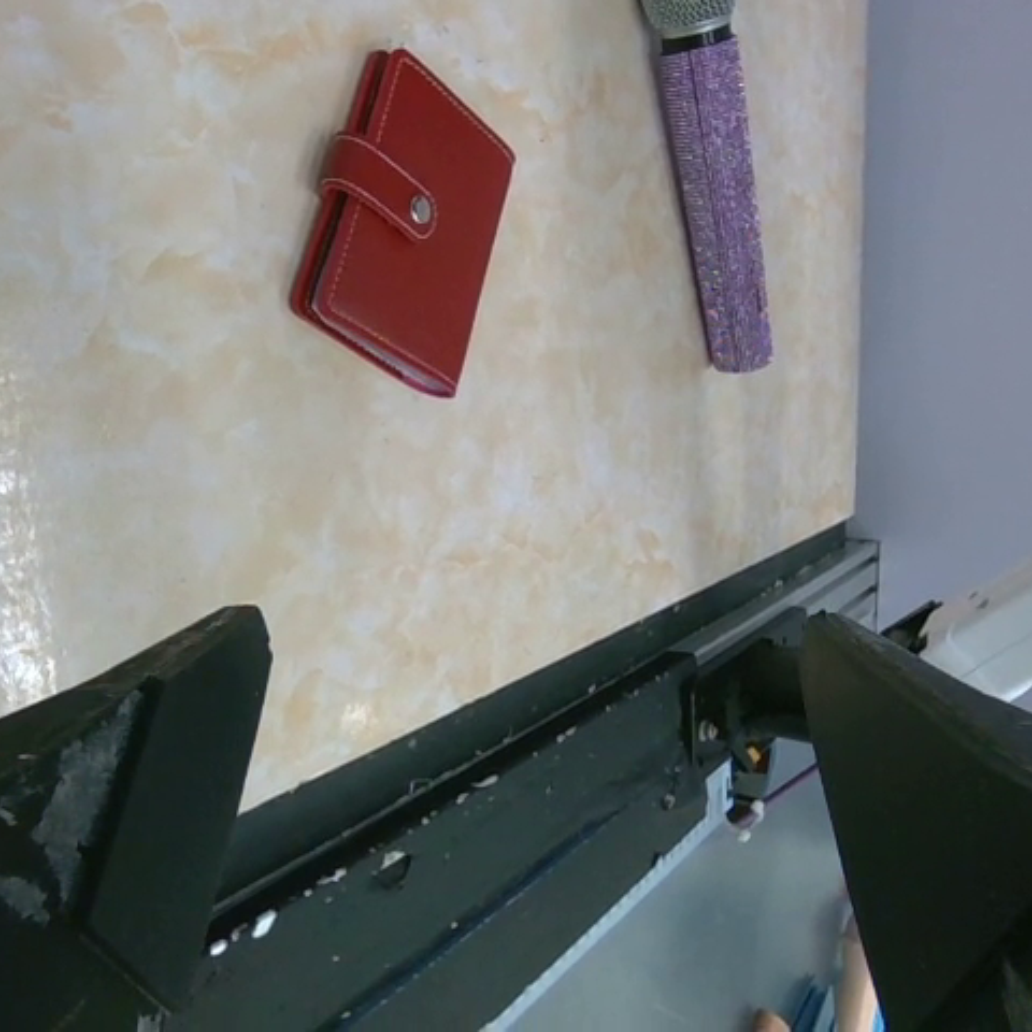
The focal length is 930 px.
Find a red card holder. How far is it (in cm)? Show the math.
Position in the image: (420, 162)
Edges: (369, 358), (440, 81)
Apparent span = √((440 - 369)² + (358 - 81)²) = 286 px
Actual span ≈ 10.7 cm
Depth = focal length · actual span / apparent span = 930 · 10.7 / 286 = 34.8 cm
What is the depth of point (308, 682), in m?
0.332
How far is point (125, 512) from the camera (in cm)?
27.0
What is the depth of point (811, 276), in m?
0.710
